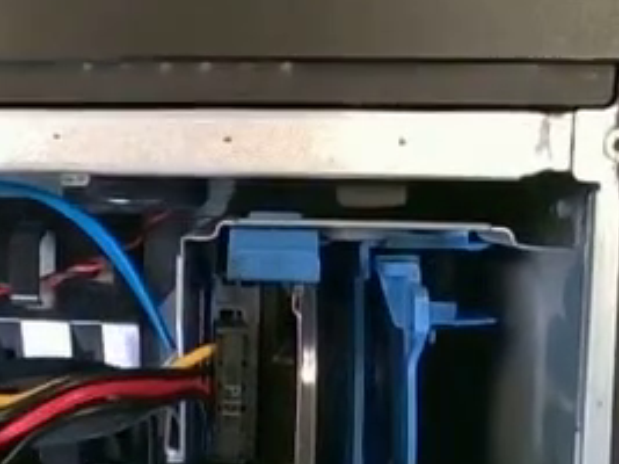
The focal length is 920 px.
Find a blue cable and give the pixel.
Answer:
(100, 233)

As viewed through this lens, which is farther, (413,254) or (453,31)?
(413,254)

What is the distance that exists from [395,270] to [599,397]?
1.74 inches

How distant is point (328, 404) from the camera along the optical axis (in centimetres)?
20.7

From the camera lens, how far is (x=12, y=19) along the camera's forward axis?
146 millimetres

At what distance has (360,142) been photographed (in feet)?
0.494

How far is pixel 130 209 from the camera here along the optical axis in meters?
0.197

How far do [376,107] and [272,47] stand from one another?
2.0cm

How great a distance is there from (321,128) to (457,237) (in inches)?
1.80

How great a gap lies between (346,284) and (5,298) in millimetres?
82

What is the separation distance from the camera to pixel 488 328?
20.2 cm

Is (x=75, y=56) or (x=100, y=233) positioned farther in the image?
(x=100, y=233)

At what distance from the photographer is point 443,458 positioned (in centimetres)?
20.5

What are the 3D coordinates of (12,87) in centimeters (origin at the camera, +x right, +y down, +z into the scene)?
(-4.9, -2.4, 14.7)

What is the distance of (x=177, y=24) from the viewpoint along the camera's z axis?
147 mm

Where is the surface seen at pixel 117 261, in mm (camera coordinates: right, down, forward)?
(-44, 7, 206)

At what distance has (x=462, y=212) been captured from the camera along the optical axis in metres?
0.169

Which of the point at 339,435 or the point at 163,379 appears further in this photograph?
the point at 339,435

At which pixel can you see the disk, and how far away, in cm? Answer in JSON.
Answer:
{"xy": [265, 353], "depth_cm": 17.2}
